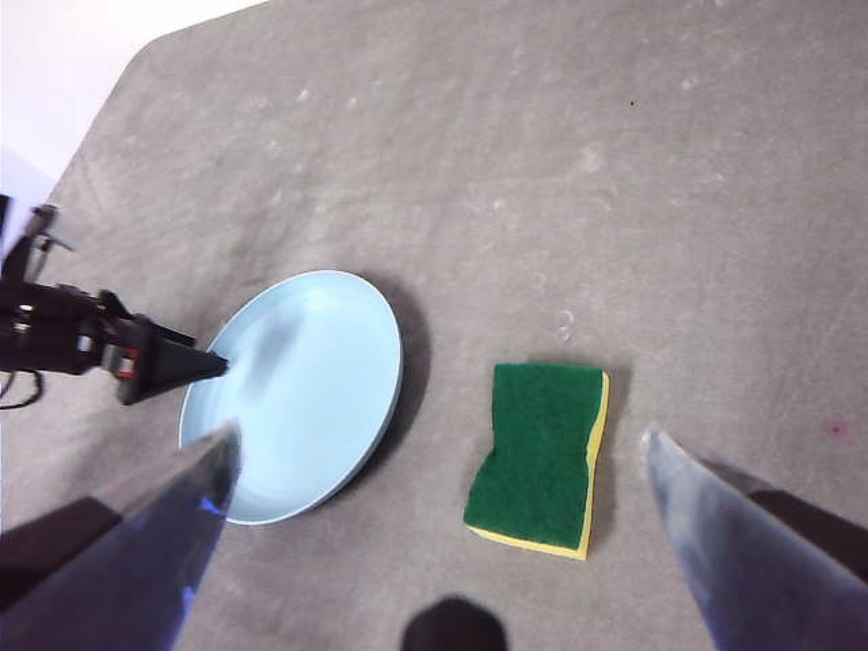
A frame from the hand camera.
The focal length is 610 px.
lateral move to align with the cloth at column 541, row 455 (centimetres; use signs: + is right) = 5
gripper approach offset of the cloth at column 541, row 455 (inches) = 7
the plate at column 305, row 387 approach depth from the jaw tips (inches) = 12
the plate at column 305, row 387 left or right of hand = left
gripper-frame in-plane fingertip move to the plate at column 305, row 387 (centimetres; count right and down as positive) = (-11, 15)
